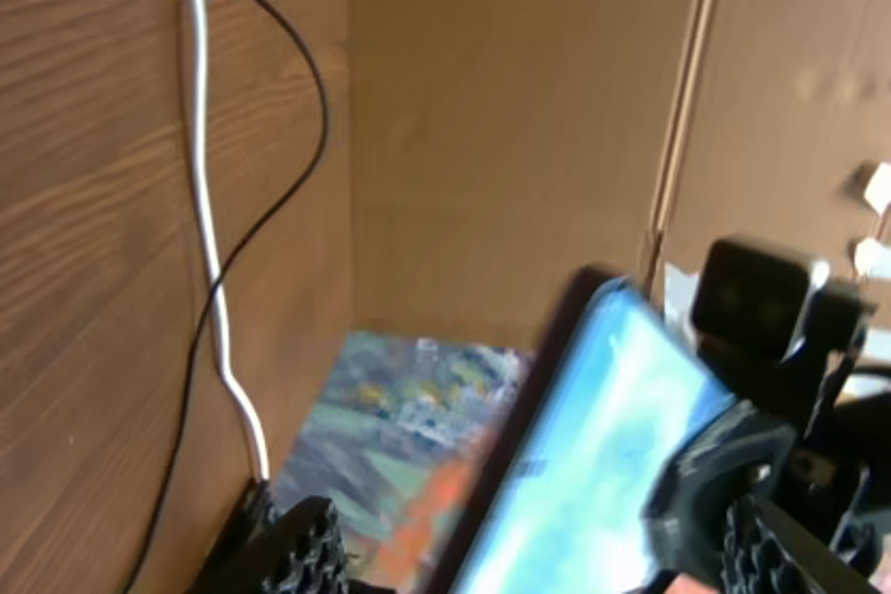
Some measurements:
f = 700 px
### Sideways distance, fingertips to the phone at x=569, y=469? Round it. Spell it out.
right by one centimetre

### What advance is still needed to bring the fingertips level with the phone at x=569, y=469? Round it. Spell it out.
four centimetres

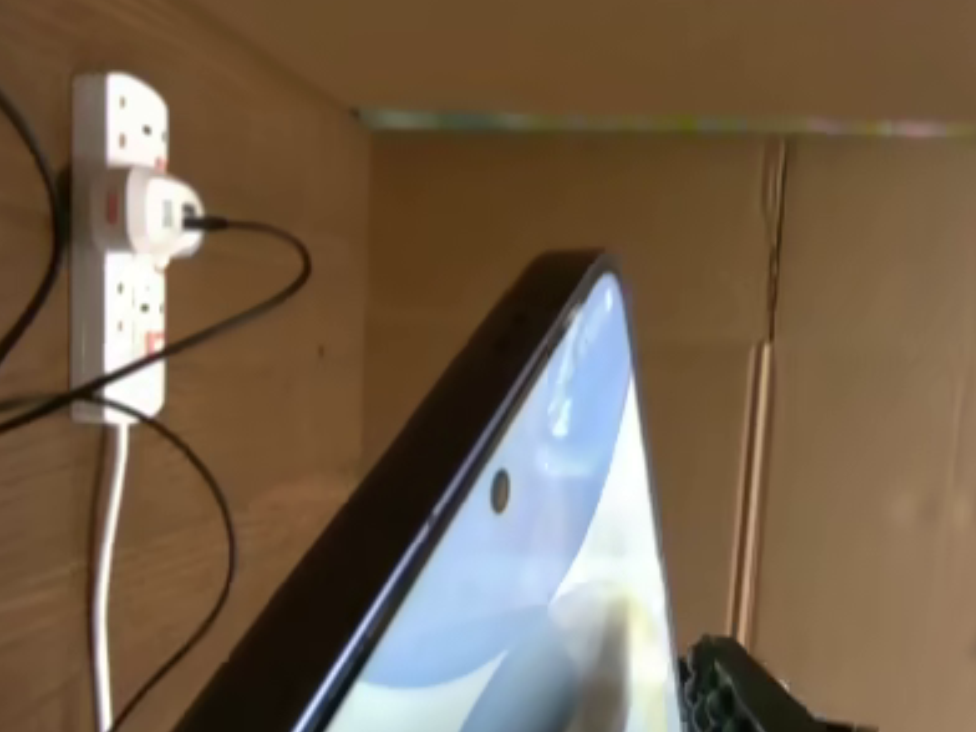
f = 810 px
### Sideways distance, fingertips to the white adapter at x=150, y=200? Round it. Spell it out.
left by twenty centimetres

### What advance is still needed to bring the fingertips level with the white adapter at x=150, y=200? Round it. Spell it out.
thirty-eight centimetres

